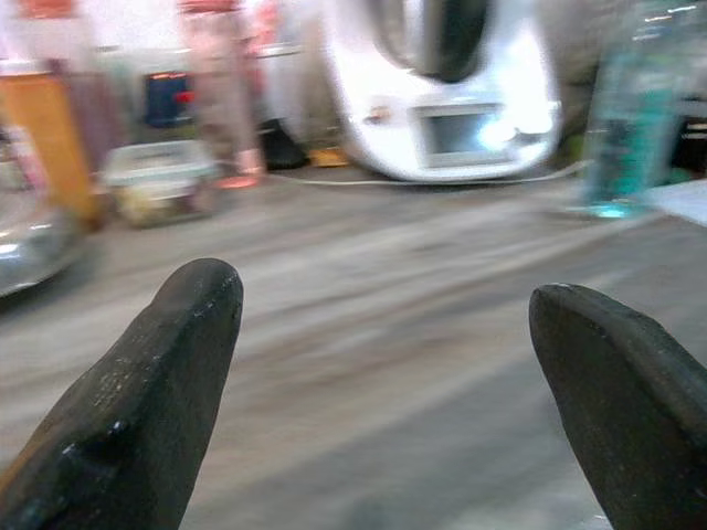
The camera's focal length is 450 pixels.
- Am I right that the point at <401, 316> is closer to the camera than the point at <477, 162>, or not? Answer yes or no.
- Yes
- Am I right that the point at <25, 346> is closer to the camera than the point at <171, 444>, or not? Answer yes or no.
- No
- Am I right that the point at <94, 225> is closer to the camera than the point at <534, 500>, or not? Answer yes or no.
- No
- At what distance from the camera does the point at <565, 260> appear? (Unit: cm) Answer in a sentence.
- The camera sees the point at <565, 260> at a depth of 39 cm.
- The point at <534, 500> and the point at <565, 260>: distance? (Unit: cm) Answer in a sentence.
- The point at <534, 500> and the point at <565, 260> are 24 cm apart.
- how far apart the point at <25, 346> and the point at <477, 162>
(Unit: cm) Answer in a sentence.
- In the real scene, the point at <25, 346> and the point at <477, 162> are separated by 48 cm, point to point.
